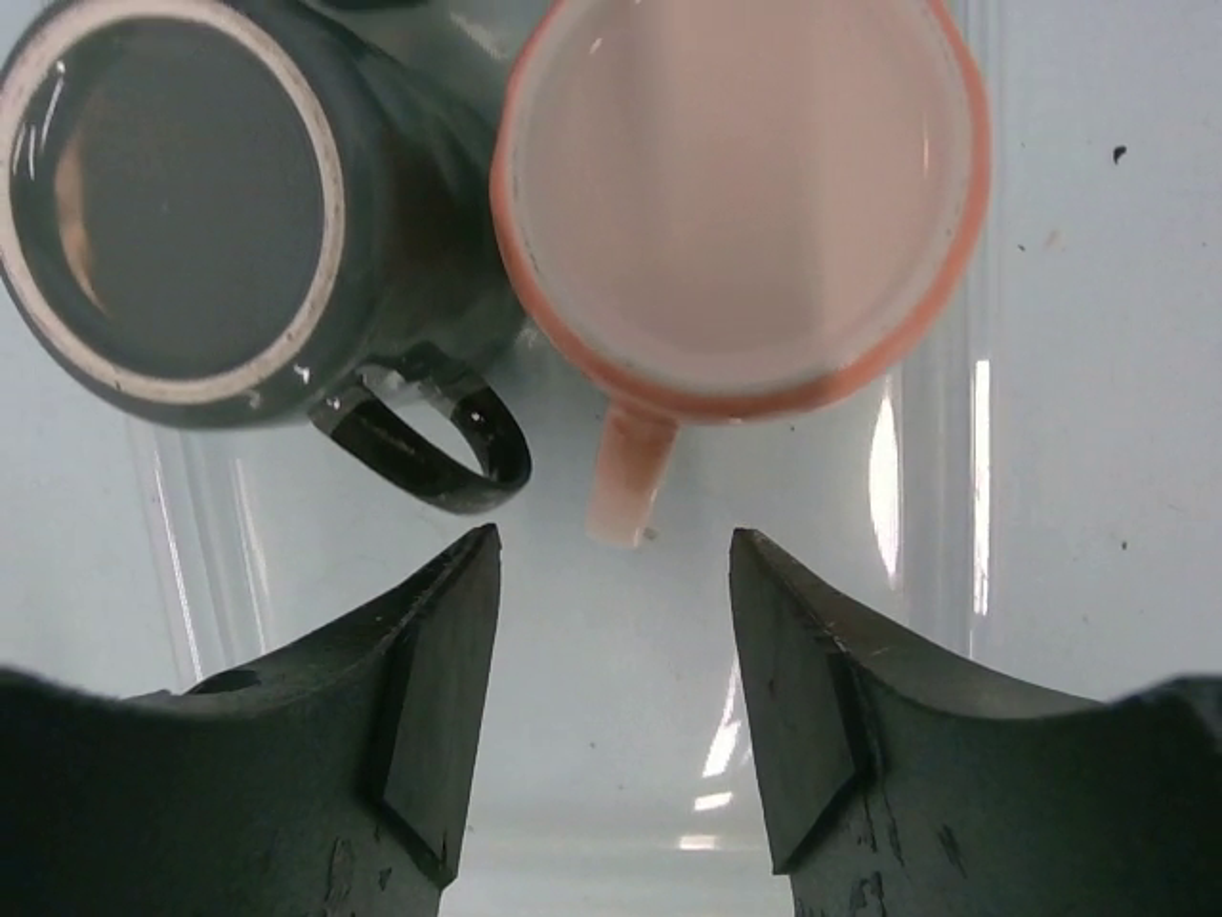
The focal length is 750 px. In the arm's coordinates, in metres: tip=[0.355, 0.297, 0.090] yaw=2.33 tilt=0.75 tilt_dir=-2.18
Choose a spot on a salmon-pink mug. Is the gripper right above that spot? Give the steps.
Salmon-pink mug: at (739, 190)
Where the gripper would land: (628, 528)
Offset right in the picture ≈ 0.025 m
Offset up in the picture ≈ 0.064 m
Picture right, in the arm's axes = (cos(yaw), sin(yaw)) = (cos(2.33), sin(2.33)) = (-0.688, 0.725)
Picture up, in the arm's axes = (-sin(yaw), cos(yaw)) = (-0.725, -0.688)
Move = offset right × picture right + offset up × picture up = 0.025 × (-0.688, 0.725) + 0.064 × (-0.725, -0.688) = (-0.064, -0.026) m
Goal = tip + move = (0.355, 0.297) + (-0.064, -0.026) = (0.291, 0.271) m
Distance to move = √((-0.064)² + (-0.026)²) = 0.069 m
Lined up (within 0.02 m)? 0.069 ≥ 0.02, so no
